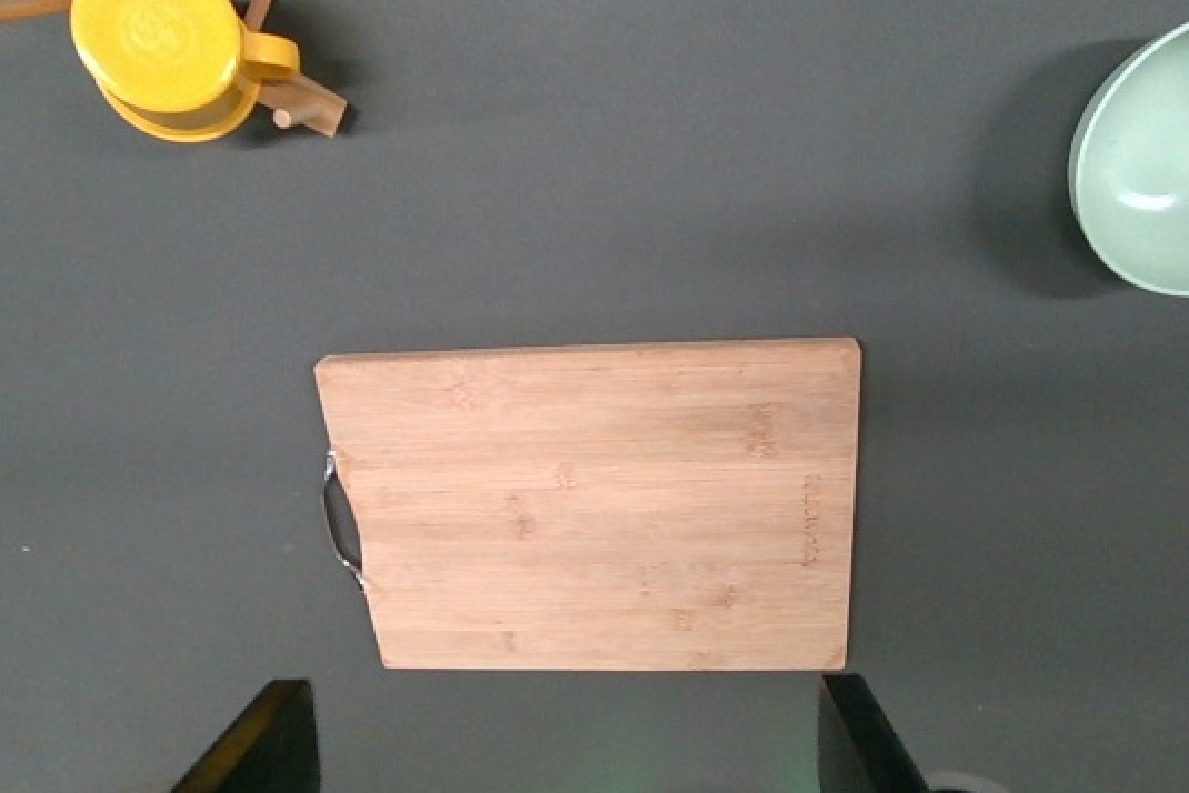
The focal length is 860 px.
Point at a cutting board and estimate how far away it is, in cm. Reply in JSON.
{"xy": [570, 507], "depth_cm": 55.5}
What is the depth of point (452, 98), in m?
0.47
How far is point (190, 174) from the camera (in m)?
0.50
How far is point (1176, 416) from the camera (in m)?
0.51
